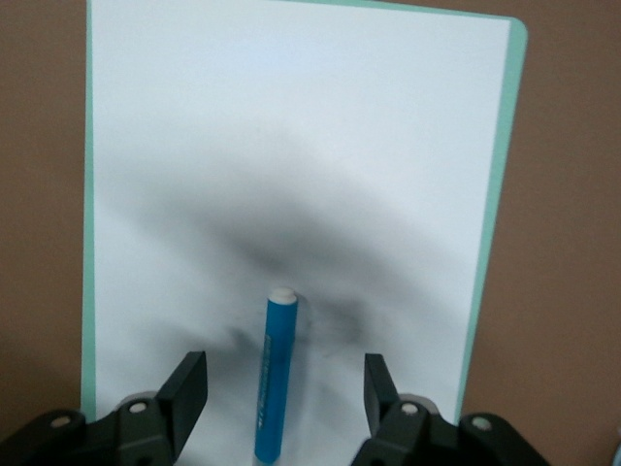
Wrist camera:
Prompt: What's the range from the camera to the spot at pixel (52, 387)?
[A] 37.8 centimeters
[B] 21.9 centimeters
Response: B

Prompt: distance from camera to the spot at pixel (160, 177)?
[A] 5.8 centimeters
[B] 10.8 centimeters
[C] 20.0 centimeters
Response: C

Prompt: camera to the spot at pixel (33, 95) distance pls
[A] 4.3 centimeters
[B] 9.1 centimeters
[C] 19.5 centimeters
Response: C

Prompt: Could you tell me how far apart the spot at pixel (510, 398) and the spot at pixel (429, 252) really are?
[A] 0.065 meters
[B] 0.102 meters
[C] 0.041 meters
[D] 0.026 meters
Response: B

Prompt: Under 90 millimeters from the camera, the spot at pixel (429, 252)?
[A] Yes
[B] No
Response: B

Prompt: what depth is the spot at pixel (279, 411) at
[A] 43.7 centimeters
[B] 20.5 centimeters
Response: B

